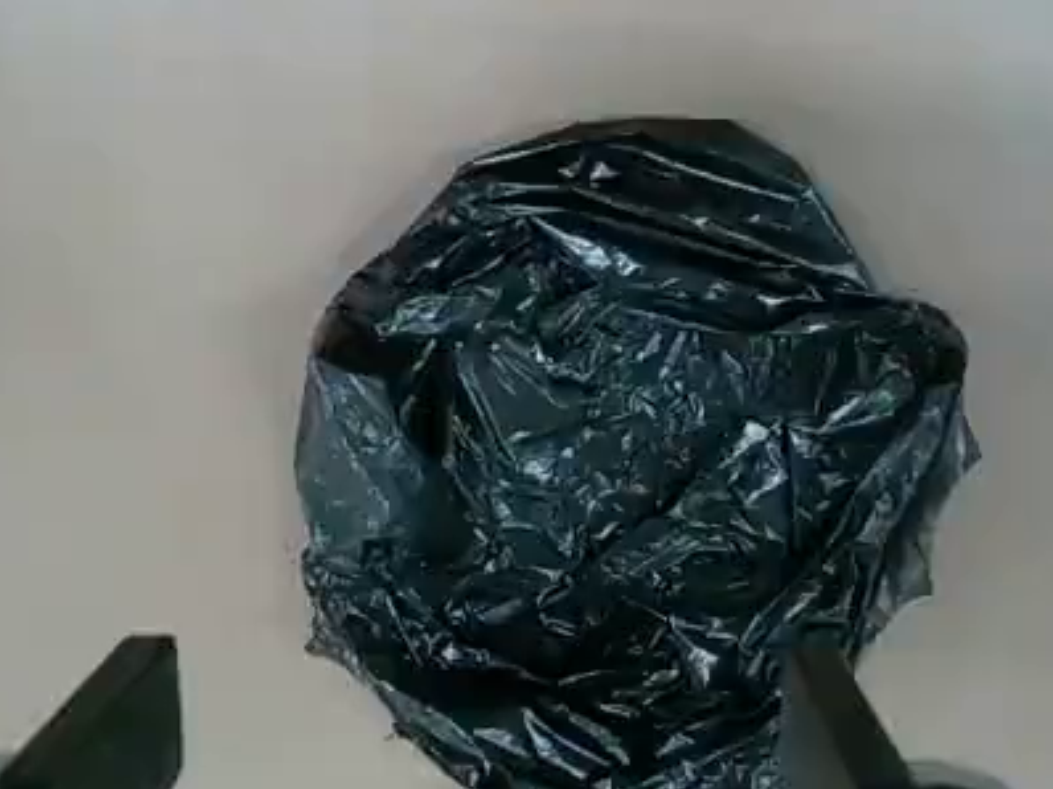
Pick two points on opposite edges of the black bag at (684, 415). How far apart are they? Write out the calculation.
Real size ≈ 33.0 cm
Edge pixels: (395, 714), (848, 247)
Apparent size = √((848 − 395)² + (714 − 247)²) = 651 px
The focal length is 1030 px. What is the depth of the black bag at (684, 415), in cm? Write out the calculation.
Depth = focal length × real size / apparent size = 1030 × 33.0 / 651 = 52.2 cm
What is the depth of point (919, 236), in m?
0.52
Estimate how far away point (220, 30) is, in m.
0.48
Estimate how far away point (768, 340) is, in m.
0.52
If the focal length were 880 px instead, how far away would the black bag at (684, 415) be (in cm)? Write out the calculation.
Depth = focal length × real size / apparent size = 880 × 33.0 / 651 = 44.6 cm
